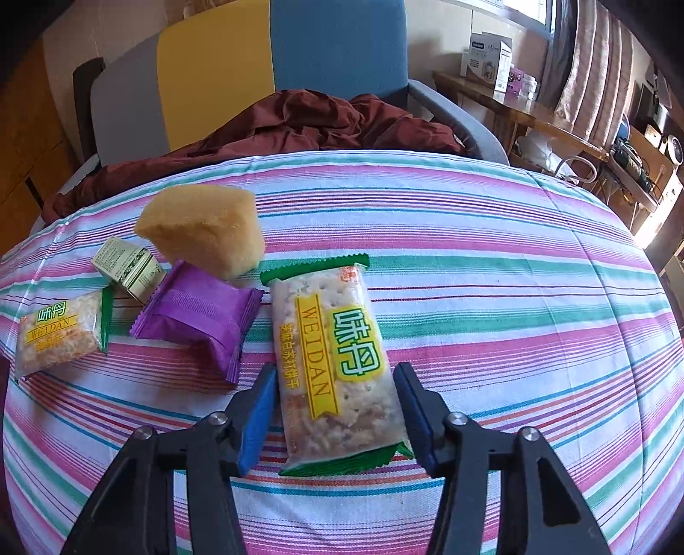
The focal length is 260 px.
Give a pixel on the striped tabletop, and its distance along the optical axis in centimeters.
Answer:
(492,299), 14.4 centimeters

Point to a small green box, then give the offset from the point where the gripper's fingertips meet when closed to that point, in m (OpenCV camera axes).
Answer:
(128, 267), offset (-0.137, -0.056, 0.002)

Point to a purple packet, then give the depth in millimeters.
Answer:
[199, 314], 112 millimeters

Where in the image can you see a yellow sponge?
[203,229]

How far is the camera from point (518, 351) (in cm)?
12.4

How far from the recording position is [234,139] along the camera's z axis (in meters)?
0.333

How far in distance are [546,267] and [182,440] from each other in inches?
9.60

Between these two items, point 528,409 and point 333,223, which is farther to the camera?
point 333,223

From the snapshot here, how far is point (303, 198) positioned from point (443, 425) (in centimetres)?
18.7

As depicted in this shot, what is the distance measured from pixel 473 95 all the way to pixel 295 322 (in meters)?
0.799

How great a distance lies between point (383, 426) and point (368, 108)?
49.0 centimetres

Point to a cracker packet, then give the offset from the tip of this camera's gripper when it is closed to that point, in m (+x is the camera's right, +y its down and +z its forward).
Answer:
(338, 367), offset (0.000, -0.007, -0.022)

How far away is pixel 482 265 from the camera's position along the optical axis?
0.521ft

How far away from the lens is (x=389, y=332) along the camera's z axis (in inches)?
5.38

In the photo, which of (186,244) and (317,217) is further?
(317,217)

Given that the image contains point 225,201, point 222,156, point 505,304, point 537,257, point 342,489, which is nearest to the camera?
point 342,489

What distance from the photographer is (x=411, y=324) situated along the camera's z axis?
138mm

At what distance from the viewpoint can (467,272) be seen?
15.6 centimetres

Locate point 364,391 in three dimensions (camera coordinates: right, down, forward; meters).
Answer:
(0.011, 0.038, 0.101)

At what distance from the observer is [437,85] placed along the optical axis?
27.29 inches

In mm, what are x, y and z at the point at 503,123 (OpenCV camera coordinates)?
(414, -433, 442)

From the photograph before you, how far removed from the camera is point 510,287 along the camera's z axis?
148 millimetres
